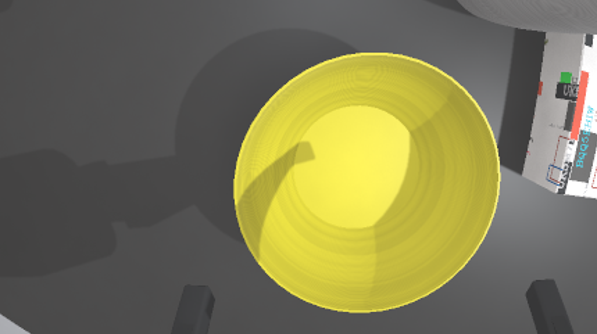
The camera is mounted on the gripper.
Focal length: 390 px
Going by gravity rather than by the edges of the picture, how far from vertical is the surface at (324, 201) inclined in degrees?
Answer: 90
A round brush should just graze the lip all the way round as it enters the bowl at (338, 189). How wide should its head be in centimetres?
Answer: 12.0
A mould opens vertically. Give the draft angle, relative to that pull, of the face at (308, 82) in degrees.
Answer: 21
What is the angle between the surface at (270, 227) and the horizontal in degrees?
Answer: 63
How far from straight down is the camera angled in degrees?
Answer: 14
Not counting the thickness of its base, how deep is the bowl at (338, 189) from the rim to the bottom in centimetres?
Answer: 4.7
